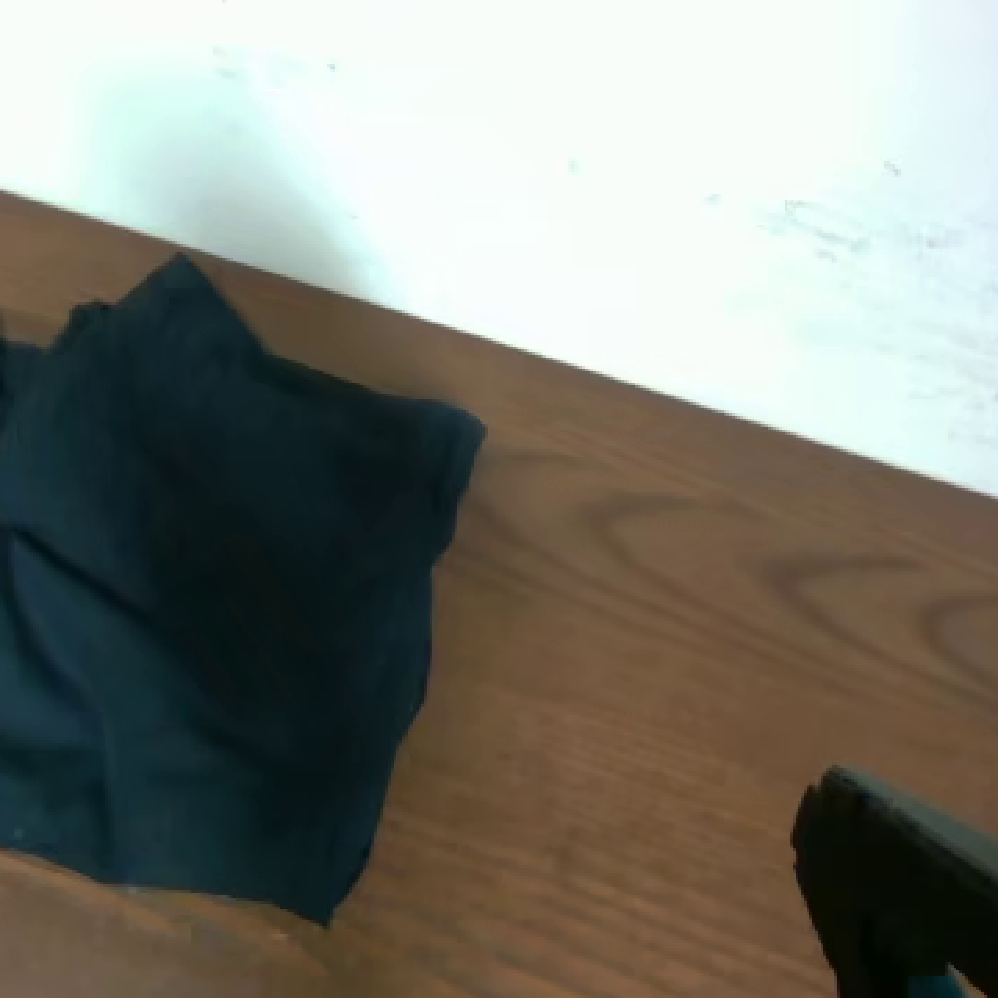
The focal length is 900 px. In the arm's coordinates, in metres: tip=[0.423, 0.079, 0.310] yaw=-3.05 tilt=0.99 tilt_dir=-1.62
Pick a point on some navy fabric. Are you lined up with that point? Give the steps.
Navy fabric: at (81, 611)
Spot straight below the gripper: (203, 956)
Error right in the picture ≈ -0.067 m
Error up in the picture ≈ 0.128 m
Picture right, in the arm's axes = (cos(yaw), sin(yaw)) = (cos(-3.05), sin(-3.05)) = (-0.996, -0.091)
Picture up, in the arm's axes = (-sin(yaw), cos(yaw)) = (0.091, -0.996)
Move = error right · picture right + error up · picture up = -0.067 · (-0.996, -0.091) + 0.128 · (0.091, -0.996) = (0.078, -0.121) m
New position = tip + move = (0.423, 0.079) + (0.078, -0.121) = (0.501, -0.042) m
Length of the move = √(0.078² + (-0.121)²) = 0.144 m
Lined up (within 0.02 m)? 0.144 ≥ 0.02, so no
